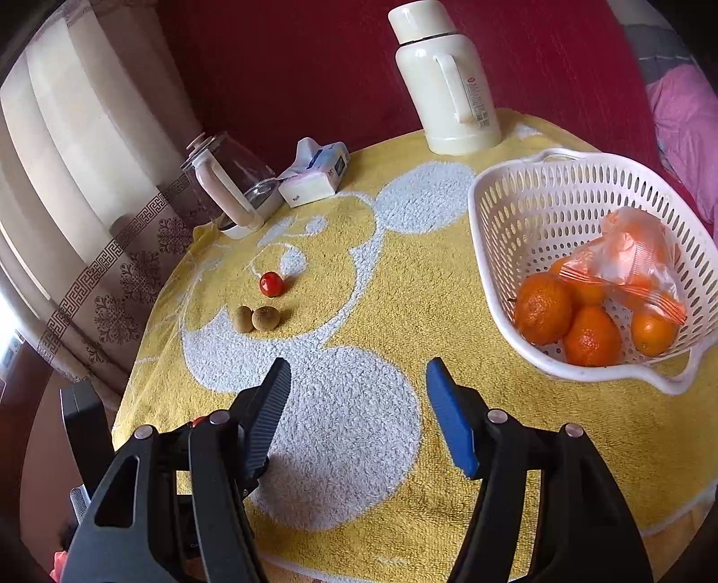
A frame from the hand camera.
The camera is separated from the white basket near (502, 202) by 175 mm.
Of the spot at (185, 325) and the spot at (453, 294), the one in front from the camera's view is the spot at (453, 294).
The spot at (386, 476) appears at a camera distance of 138 mm.
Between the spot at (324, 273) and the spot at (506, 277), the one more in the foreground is the spot at (506, 277).
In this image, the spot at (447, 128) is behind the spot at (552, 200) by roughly 162 mm.
